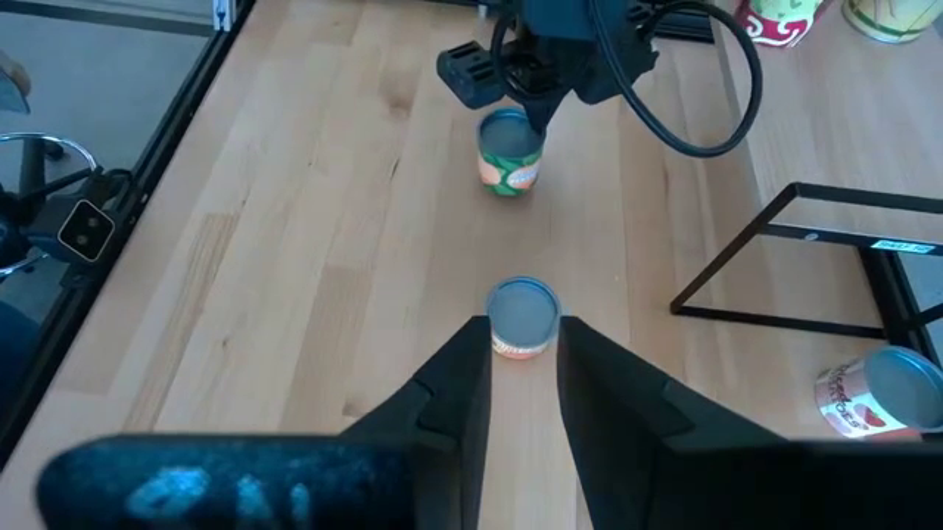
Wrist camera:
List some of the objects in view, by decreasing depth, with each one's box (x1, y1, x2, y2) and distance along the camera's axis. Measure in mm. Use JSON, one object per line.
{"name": "black metal frame", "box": [670, 183, 943, 364], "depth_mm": 419}
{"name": "black metal frame", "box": [0, 0, 255, 470], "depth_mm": 414}

